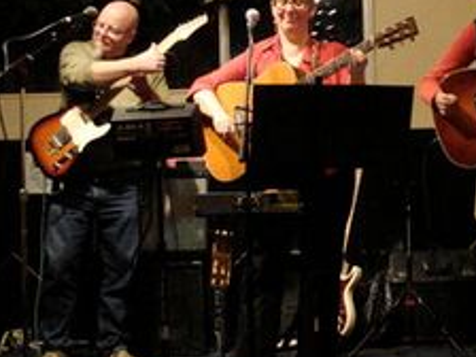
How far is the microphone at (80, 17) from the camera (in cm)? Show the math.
Opposite edges: (57, 24), (97, 8)
Actual span across the view ≈ 18.9 cm
Span in the image = √((97 - 57)² + (24 - 8)²) = 43 px
Focal length ≈ 970 px
Depth = focal length · actual span / span in the image = 970 · 18.9 / 43 = 426.3 cm
